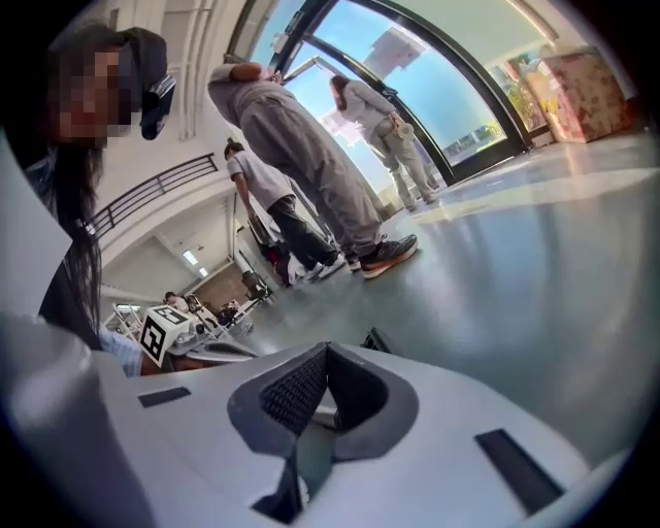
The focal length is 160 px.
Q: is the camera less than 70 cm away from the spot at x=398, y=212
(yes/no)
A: no
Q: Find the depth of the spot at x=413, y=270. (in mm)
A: approx. 503 mm
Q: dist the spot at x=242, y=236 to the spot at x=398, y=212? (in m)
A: approx. 2.950 m
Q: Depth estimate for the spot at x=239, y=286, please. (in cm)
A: approx. 610.2 cm
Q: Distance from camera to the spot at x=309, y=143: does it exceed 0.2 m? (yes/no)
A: yes
